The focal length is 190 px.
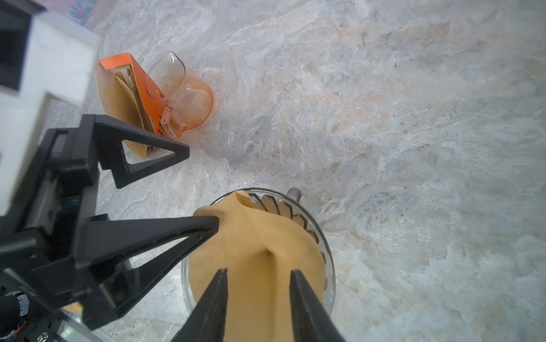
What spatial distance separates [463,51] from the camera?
31.0 cm

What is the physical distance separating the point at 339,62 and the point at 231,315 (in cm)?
40.3

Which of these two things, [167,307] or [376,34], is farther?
[376,34]

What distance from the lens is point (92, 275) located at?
92mm

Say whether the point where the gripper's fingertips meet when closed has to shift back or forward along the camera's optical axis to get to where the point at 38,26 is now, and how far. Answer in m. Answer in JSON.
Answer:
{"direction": "back", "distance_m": 0.020}

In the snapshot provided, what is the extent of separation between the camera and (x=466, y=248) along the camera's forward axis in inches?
9.82

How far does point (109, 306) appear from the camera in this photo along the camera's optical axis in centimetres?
10.8

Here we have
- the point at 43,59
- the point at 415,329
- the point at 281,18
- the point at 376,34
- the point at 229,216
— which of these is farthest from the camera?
the point at 281,18

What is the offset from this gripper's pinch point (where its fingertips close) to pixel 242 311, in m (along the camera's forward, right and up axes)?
(0.034, -0.010, -0.037)

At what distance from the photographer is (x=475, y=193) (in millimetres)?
261

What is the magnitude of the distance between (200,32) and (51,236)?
0.482 m

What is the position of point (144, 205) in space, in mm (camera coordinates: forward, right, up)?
(366, -217, -61)

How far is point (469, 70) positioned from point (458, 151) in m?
0.130

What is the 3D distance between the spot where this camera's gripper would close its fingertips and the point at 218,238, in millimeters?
63

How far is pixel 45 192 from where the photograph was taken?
10.6 cm

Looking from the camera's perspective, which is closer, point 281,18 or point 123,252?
point 123,252

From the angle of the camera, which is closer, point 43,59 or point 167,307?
point 43,59

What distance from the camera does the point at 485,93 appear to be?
0.948 ft

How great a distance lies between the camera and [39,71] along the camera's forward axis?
0.260 ft

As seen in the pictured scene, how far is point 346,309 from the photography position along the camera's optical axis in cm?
26.1

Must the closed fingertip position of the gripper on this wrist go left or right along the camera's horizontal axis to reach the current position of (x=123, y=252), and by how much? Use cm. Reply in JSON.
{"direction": "left", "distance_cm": 6.8}

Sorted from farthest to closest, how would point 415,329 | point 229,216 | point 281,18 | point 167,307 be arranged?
1. point 281,18
2. point 167,307
3. point 415,329
4. point 229,216

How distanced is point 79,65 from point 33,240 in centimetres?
7.8

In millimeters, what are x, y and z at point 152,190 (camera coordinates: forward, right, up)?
(370, -204, -36)

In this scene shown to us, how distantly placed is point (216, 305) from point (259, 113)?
12.85 inches

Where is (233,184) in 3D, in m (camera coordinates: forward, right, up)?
(0.339, -0.045, -0.022)

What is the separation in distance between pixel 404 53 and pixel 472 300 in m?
0.353
